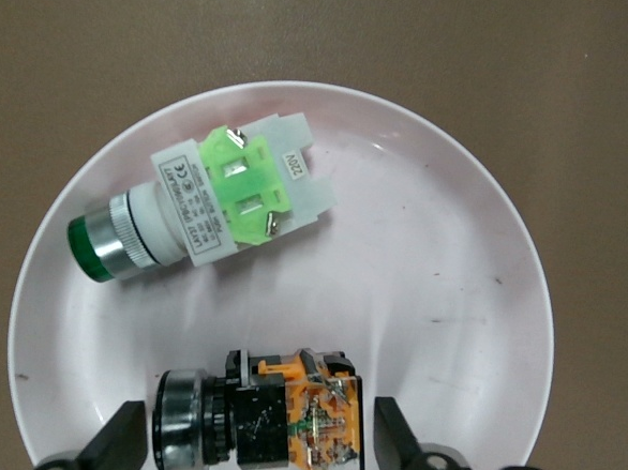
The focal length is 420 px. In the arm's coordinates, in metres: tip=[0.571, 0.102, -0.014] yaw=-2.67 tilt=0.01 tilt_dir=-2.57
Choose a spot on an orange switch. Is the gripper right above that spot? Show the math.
Orange switch: at (264, 421)
Going straight down, the gripper lands at: (262, 410)
Error right in the image ≈ 0.003 m
Error up in the image ≈ 0.012 m (as if seen from straight overhead; perspective puts the point's pixel below the landing spot)
Image right, in the arm's axes = (cos(yaw), sin(yaw)) = (cos(-2.67), sin(-2.67)) = (-0.891, -0.454)
Image up, in the arm's axes = (-sin(yaw), cos(yaw)) = (0.454, -0.891)
Move = error right * image right + error up * image up = 0.003 * (-0.891, -0.454) + 0.012 * (0.454, -0.891) = (0.003, -0.012) m
New position = tip + move = (0.571, 0.102) + (0.003, -0.012) = (0.574, 0.090) m
Distance to move = sqrt(0.003^2 + (-0.012)^2) = 0.012 m
Lined up (within 0.02 m)? 0.012 < 0.02, so yes
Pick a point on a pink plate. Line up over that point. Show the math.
Pink plate: at (424, 260)
Going straight down, the gripper lands at: (262, 410)
Error right in the image ≈ 0.064 m
Error up in the image ≈ 0.059 m
Image right, in the arm's axes = (cos(yaw), sin(yaw)) = (cos(-2.67), sin(-2.67)) = (-0.891, -0.454)
Image up, in the arm's axes = (-sin(yaw), cos(yaw)) = (0.454, -0.891)
Move = error right * image right + error up * image up = 0.064 * (-0.891, -0.454) + 0.059 * (0.454, -0.891) = (-0.030, -0.082) m
New position = tip + move = (0.571, 0.102) + (-0.030, -0.082) = (0.541, 0.020) m
Distance to move = sqrt((-0.030)^2 + (-0.082)^2) = 0.087 m
Lined up before the move (within 0.02 m)? 0.087 >= 0.02, so no
